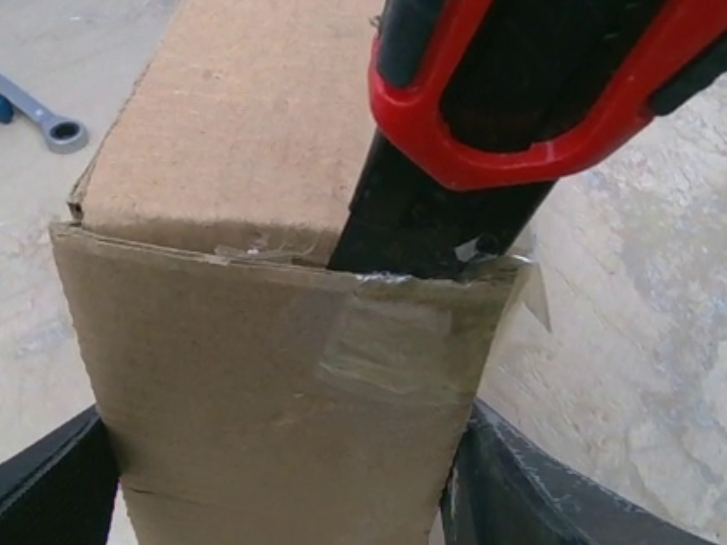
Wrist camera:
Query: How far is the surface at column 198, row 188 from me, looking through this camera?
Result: 9.8 cm
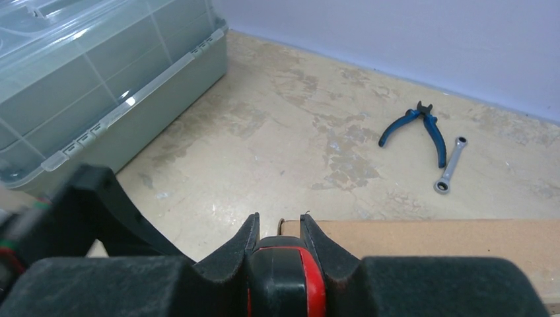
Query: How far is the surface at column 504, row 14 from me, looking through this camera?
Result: 48.8 cm
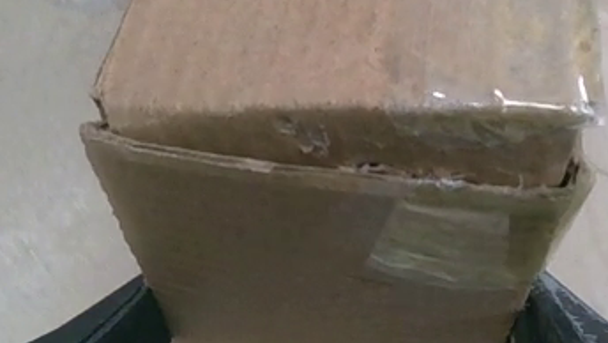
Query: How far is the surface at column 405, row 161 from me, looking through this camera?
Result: 8.8 cm
